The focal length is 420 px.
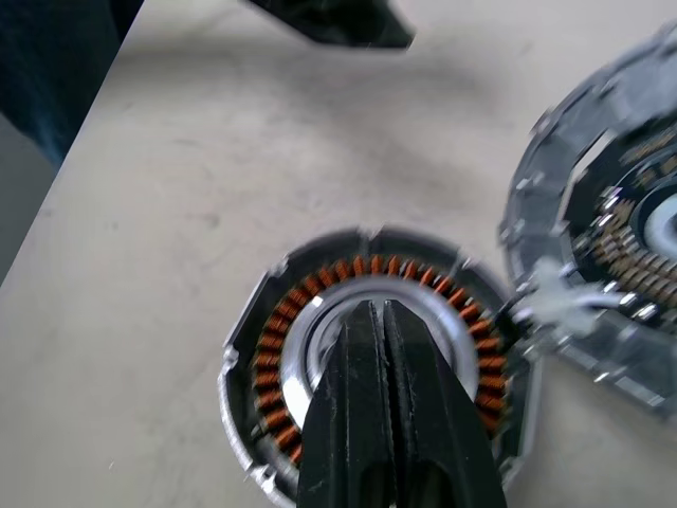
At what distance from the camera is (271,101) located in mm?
229

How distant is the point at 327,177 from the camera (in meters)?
0.194

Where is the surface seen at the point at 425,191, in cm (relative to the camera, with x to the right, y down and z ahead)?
(4.1, -2.6, 18.5)

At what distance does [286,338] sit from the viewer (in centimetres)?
13.1

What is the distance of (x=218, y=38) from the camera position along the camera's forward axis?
0.267m

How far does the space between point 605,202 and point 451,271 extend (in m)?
0.047

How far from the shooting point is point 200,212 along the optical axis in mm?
187

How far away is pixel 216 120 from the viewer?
0.223 metres

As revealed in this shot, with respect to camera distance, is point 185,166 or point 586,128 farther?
point 185,166

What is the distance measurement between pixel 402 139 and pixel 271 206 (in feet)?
0.240

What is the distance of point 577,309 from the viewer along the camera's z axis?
0.351ft

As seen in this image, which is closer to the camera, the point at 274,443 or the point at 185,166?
the point at 274,443

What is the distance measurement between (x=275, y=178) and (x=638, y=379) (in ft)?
0.507

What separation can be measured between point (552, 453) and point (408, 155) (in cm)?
13.4

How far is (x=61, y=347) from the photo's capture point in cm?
15.2

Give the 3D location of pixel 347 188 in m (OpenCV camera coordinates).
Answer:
(0.006, -0.028, 0.189)

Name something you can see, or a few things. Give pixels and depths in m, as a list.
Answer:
- motor housing [331, 307]: 0.133 m

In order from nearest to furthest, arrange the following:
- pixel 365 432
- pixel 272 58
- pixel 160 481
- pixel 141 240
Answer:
1. pixel 365 432
2. pixel 160 481
3. pixel 141 240
4. pixel 272 58
